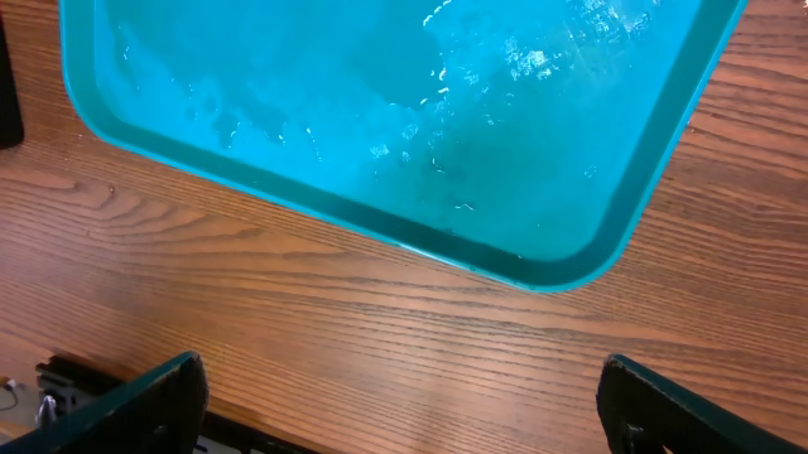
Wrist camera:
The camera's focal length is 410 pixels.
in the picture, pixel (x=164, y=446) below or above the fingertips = below
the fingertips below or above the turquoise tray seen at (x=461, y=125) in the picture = below
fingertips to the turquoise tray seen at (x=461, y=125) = 0.19 m
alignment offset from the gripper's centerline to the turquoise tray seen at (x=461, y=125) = right: 0.04 m; up: 0.02 m
